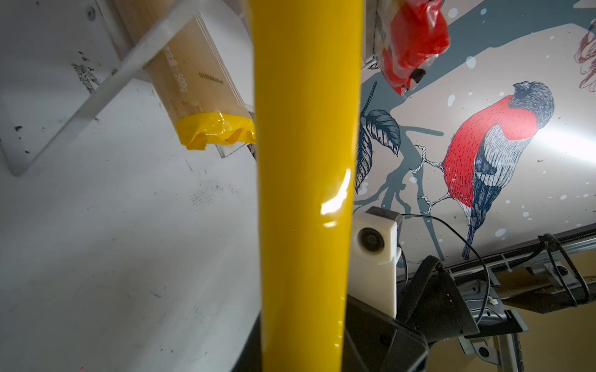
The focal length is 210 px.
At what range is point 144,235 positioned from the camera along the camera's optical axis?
0.258 meters

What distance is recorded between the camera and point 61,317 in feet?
0.579

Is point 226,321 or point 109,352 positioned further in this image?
point 226,321

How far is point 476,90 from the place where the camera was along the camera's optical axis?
474mm

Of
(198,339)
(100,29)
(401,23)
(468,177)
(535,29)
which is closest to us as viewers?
(100,29)

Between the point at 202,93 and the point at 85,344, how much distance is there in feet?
0.744

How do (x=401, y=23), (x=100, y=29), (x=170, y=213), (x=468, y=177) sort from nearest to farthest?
(x=100, y=29), (x=401, y=23), (x=170, y=213), (x=468, y=177)

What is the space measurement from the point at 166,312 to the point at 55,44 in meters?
0.332

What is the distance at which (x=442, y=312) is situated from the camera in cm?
21.3

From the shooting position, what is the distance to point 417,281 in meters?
0.236

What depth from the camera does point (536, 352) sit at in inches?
18.36

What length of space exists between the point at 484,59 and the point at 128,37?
62.5 centimetres

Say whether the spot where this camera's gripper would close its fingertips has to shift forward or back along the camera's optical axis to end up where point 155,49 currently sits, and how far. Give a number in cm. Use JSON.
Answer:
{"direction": "forward", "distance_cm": 3.7}

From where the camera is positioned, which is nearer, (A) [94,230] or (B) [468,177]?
(A) [94,230]

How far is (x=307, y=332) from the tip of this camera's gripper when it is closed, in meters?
0.047

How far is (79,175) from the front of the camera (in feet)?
0.737

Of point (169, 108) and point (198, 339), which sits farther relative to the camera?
point (198, 339)

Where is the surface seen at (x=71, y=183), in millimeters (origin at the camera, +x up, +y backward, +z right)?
(-2, -217, -233)

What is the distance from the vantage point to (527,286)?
68.8 centimetres

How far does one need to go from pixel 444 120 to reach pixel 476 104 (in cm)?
6.7

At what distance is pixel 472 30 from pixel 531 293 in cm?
71.5

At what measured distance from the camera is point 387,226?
16.3 cm

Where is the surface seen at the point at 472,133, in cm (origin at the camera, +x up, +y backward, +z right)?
(10.9, -50.8, 42.8)

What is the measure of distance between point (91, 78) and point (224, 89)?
242mm

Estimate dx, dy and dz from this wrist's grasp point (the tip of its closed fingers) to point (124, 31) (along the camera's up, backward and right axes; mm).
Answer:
(145, -46, -115)

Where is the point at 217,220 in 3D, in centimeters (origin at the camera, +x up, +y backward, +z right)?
(-6.5, -36.9, -14.0)

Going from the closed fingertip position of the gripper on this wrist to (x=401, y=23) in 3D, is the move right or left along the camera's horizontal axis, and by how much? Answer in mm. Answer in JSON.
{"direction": "right", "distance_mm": 86}
